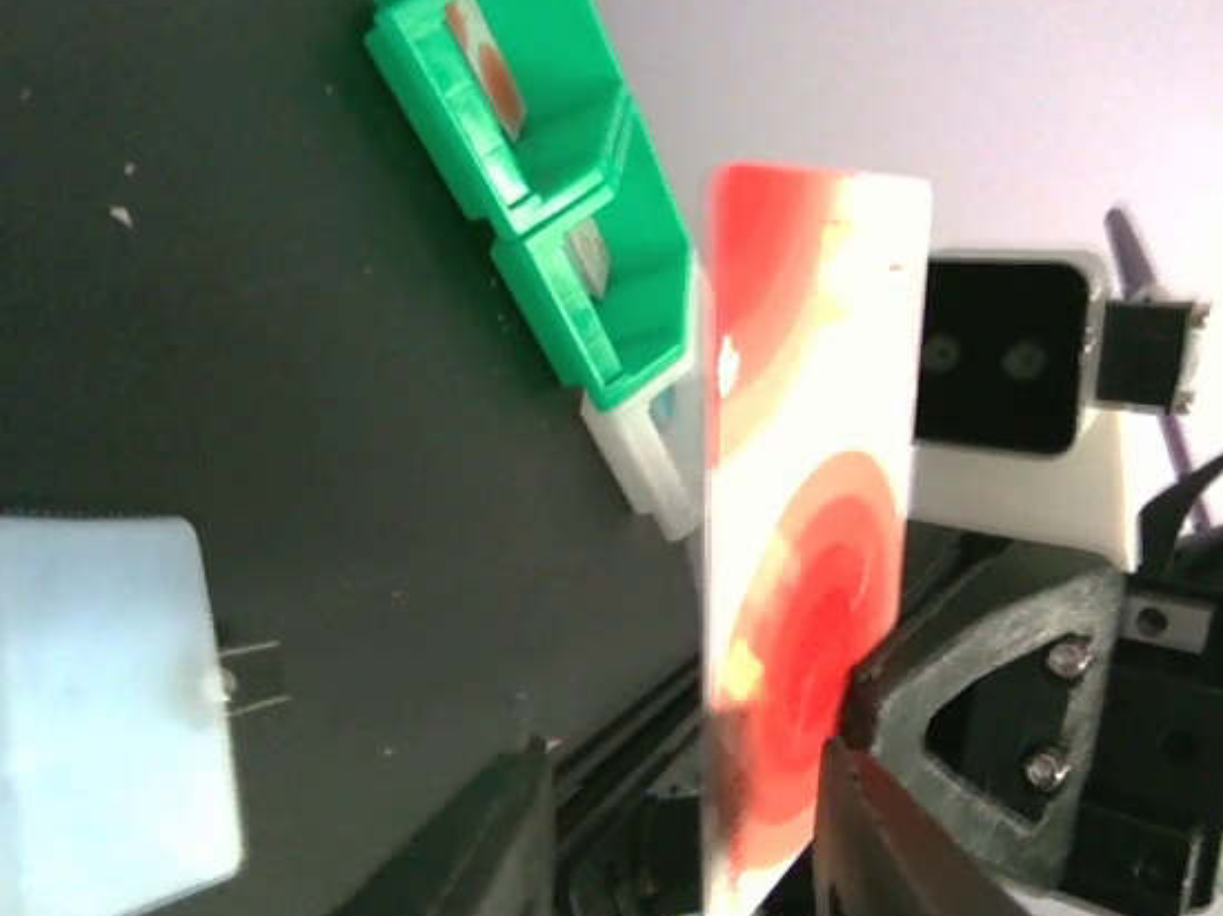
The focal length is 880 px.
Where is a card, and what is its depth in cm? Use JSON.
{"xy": [817, 252], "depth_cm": 8.9}
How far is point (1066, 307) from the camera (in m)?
0.174
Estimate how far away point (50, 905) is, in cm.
18.4
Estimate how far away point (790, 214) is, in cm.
8.4
